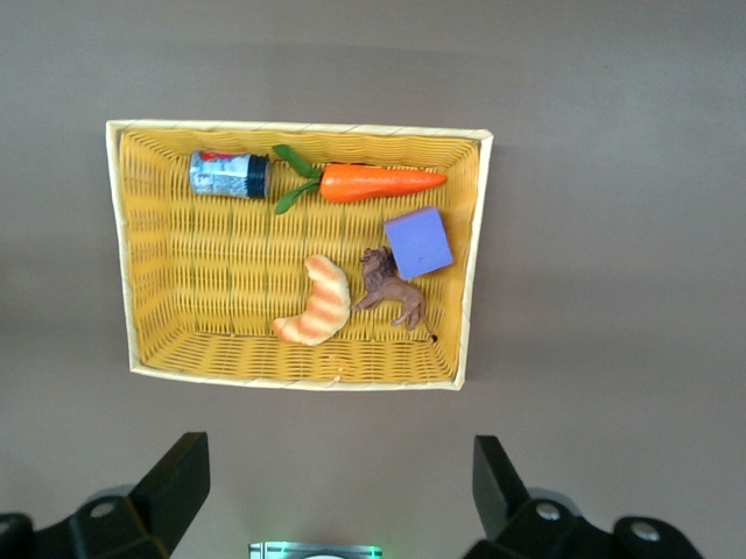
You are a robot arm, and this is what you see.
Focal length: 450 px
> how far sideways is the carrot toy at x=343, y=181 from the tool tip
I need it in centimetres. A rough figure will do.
left by 2 cm
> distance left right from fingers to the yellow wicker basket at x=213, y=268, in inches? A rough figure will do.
left by 7 in
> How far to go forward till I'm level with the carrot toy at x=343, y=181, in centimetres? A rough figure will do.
34 cm
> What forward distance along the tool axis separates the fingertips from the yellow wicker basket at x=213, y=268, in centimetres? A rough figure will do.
39 cm
